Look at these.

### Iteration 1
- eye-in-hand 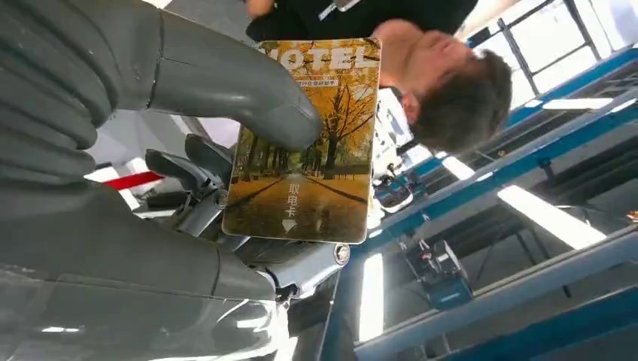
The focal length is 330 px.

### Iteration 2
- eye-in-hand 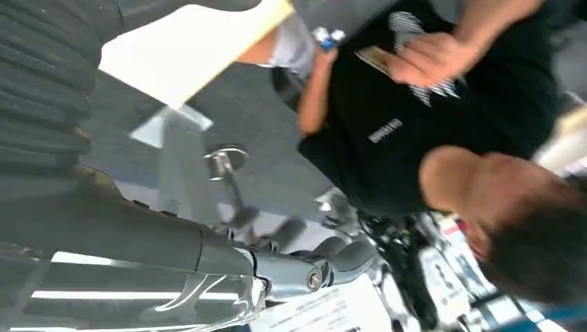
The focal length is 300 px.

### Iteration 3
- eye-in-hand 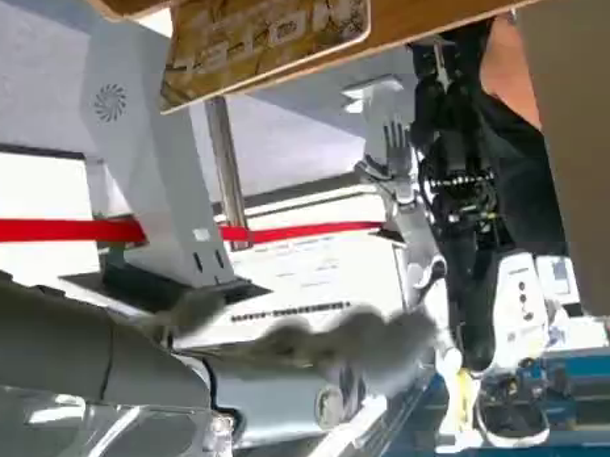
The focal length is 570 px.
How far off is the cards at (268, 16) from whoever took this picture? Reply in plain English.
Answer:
Looks like 0.13m.
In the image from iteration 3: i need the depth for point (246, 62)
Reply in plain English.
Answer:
It's 0.13m away.
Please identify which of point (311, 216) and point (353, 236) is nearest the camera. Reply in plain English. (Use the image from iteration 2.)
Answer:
Looks like point (353, 236).
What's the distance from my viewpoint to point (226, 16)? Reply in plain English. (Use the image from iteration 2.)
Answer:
It's roughly 0.41m from the lens.
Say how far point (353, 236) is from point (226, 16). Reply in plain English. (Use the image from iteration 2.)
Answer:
Best guess: 1.50m.
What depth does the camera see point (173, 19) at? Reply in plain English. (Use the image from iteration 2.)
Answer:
It's roughly 0.38m from the lens.
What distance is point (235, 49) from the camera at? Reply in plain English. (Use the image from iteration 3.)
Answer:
Looks like 0.13m.
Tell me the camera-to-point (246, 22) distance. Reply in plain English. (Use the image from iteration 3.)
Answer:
Looks like 0.14m.
